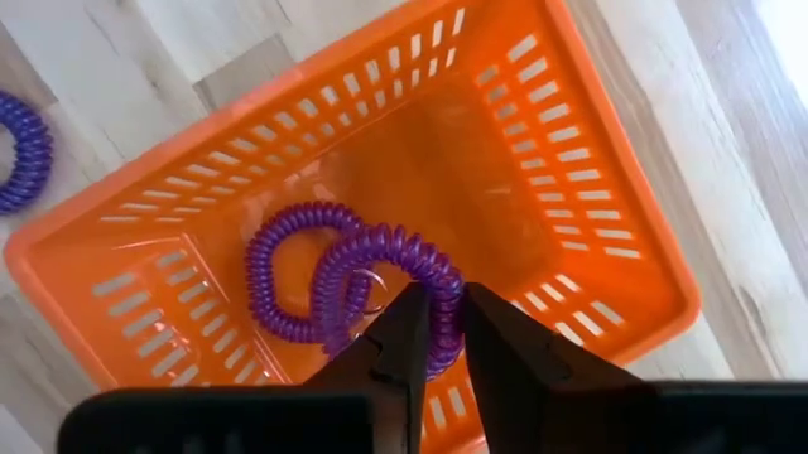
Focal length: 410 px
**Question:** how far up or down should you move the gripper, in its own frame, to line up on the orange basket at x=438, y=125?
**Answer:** Move the gripper 0.037 m up.

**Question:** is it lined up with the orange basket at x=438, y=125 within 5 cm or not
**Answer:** yes

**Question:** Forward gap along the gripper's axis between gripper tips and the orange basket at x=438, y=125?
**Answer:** Still 0.066 m.

